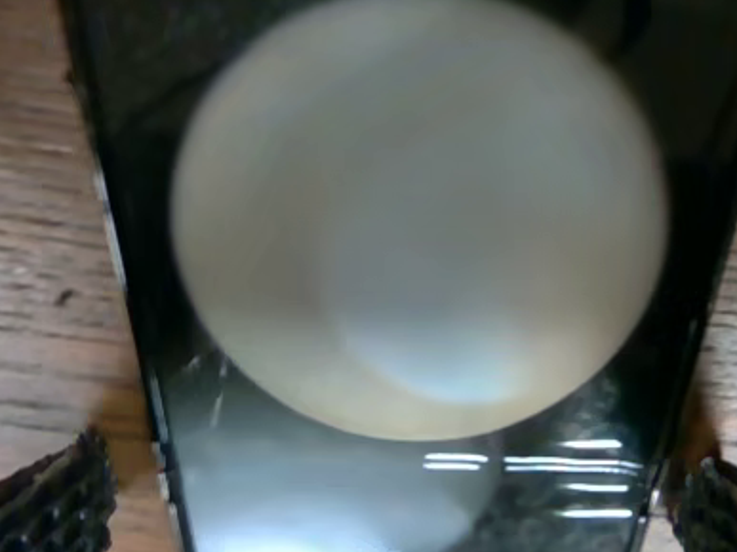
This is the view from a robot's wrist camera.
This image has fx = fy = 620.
Query: which is nearer, the surface at (358, 530) or the surface at (446, 221)
Result: the surface at (446, 221)
Query: Now find how far the surface at (18, 294) is from the surface at (358, 530). Roughly is fine.
Result: 62 millimeters
Query: please estimate depth for the surface at (435, 271)
Roughly is fine.
Result: 77 millimeters
Query: How far apart are the surface at (463, 267) and the surface at (442, 501) in real space, point to point? Roughly is fine.
Result: 42 millimeters
Query: Could you estimate how far the surface at (442, 501) is from the camera? Roughly is fine.
Result: 97 millimeters
